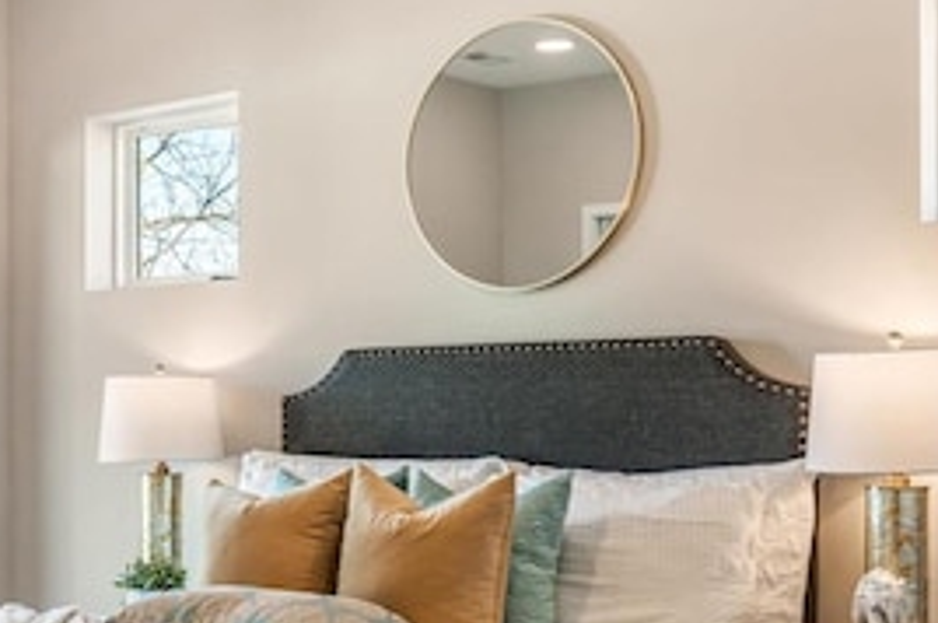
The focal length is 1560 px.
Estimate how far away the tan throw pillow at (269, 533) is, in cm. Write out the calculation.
Opposite edges: (208, 532), (343, 532)
Physical span ≈ 31.3 cm
Span in pixels = 343 - 208 = 135 px
Depth = focal length · physical span / span in pixels = 1560 · 31.3 / 135 = 361.7 cm
